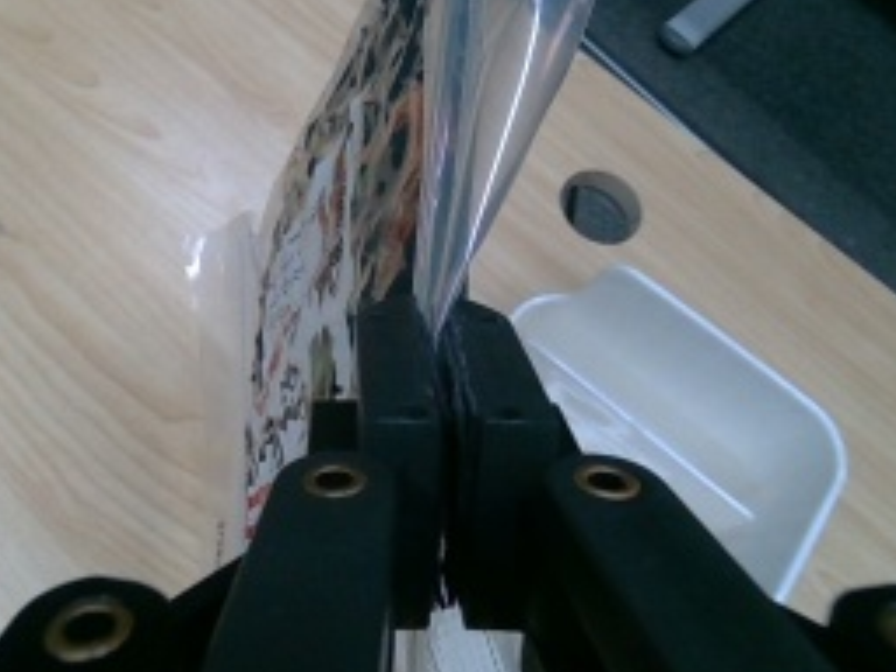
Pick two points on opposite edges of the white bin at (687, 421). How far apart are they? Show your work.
Real size: about 14.5 cm
Edge pixels: (536, 299), (824, 522)
Apparent size = sqrt((824 - 536)^2 + (522 - 299)^2) = 364 px
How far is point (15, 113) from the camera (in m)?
0.411
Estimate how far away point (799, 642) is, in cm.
5.4
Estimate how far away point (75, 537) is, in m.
0.341
